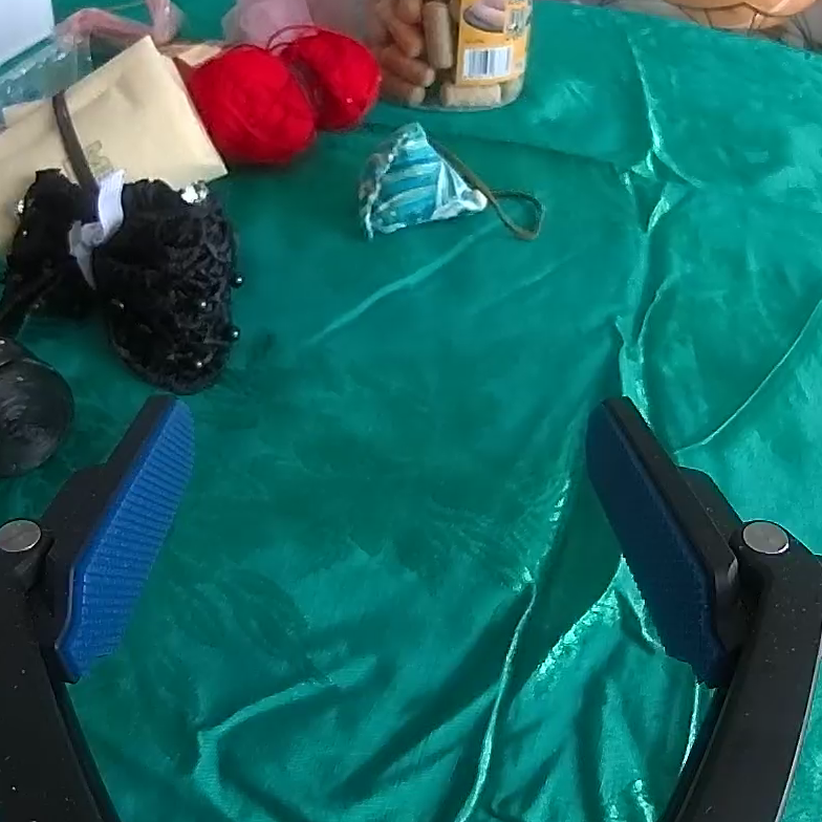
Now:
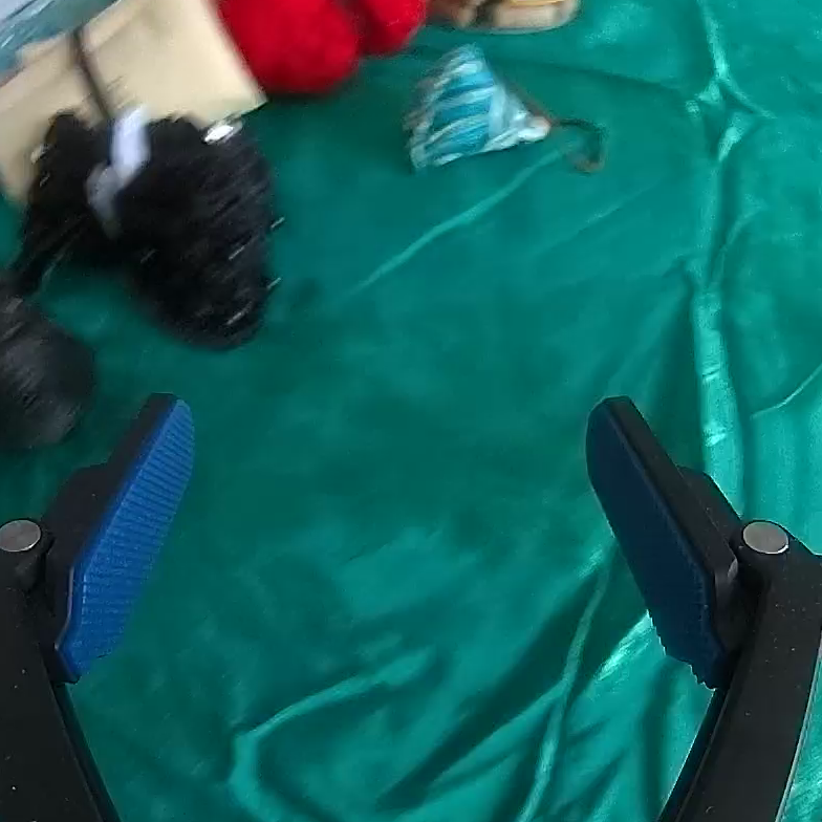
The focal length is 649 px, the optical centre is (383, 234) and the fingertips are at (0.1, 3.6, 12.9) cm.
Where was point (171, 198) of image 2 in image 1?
[144, 253]
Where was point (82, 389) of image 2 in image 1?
[60, 421]
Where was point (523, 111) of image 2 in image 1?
[466, 184]
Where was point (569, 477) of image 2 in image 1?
[502, 506]
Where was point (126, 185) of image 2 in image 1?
[102, 240]
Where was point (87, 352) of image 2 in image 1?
[66, 388]
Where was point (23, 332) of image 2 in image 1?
[9, 366]
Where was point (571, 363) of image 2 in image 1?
[506, 407]
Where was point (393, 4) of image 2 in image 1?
[350, 83]
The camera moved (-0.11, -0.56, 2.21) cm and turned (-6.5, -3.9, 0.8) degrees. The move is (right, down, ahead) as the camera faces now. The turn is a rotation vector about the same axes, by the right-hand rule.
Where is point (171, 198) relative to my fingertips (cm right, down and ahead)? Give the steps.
Match in image 1: (144, 253)
Lens distortion: too large to triangulate
Depth: about 16.6 cm
Right of the camera: about -5.6 cm
Down from the camera: about -0.9 cm
Offset = (right, down, depth) - fingertips = (-5.6, -0.9, 16.6) - (0.1, 3.6, 12.9) = (-5.7, -4.5, 3.7) cm
Between the fingers? no
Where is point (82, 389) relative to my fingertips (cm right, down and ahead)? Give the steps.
Match in image 1: (60, 421)
Lens distortion: too large to triangulate
Depth: about 15.9 cm
Right of the camera: about -8.2 cm
Down from the camera: about 4.2 cm
Offset = (right, down, depth) - fingertips = (-8.2, 4.2, 15.9) - (0.1, 3.6, 12.9) = (-8.3, 0.6, 3.0) cm
Between the fingers? no
